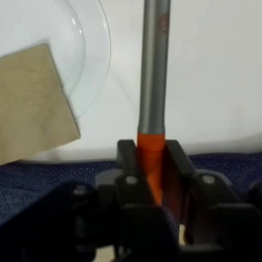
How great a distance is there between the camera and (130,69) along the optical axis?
13.66 inches

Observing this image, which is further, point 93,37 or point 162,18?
point 93,37

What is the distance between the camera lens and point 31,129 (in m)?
0.360

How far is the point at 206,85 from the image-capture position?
350 millimetres

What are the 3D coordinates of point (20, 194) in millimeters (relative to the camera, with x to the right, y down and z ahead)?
(-120, 69, 386)

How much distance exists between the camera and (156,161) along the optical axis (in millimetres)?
161

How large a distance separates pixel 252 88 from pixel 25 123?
0.218m

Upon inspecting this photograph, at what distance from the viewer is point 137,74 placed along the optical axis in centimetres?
34.8

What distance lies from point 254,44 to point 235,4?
4.0 centimetres

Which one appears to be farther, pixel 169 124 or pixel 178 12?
pixel 169 124

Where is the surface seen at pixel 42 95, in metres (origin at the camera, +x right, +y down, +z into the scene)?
(-0.086, -0.035, 0.350)

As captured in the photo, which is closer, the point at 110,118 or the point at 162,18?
the point at 162,18

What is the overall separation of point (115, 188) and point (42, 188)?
0.876 feet

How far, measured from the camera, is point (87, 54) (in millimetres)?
342

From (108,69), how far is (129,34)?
0.038 meters

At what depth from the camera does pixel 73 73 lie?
0.347 metres

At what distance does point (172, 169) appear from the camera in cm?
15.3

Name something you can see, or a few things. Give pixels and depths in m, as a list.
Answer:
- marker (155,44): 0.152 m
